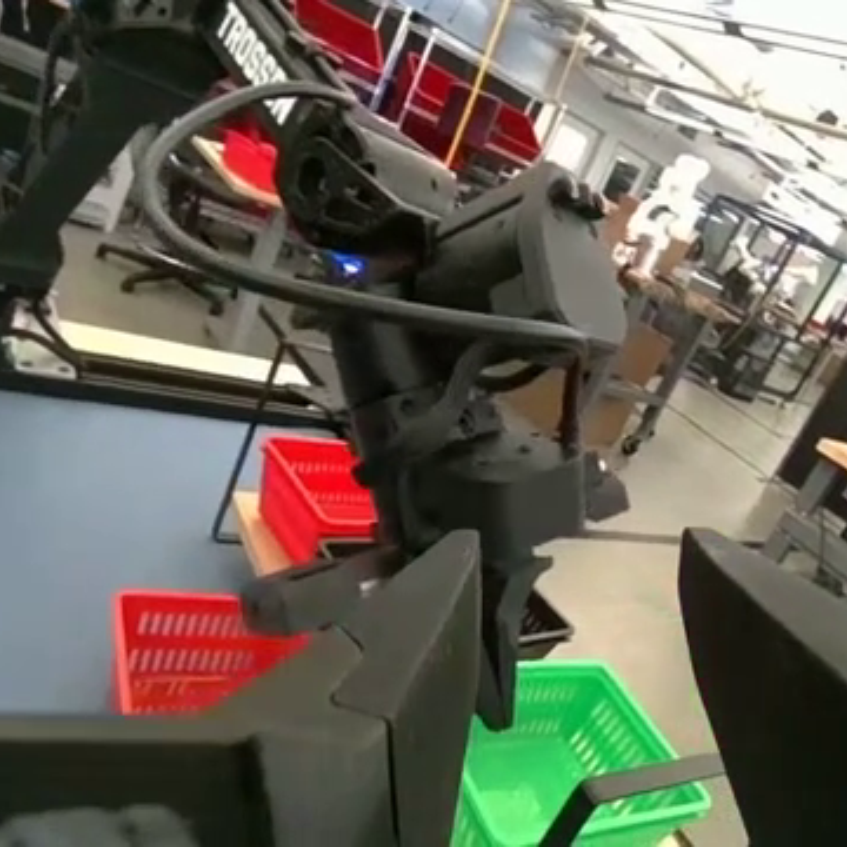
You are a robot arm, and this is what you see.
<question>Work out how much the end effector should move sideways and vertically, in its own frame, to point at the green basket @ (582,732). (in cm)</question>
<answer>3.8 cm right / 29.6 cm down.</answer>
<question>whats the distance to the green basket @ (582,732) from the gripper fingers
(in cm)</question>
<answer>~41.6 cm.</answer>
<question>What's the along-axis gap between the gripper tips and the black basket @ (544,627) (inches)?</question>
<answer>~13.3 in.</answer>
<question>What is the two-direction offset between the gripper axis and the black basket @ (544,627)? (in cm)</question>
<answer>1.5 cm right / 25.1 cm down.</answer>
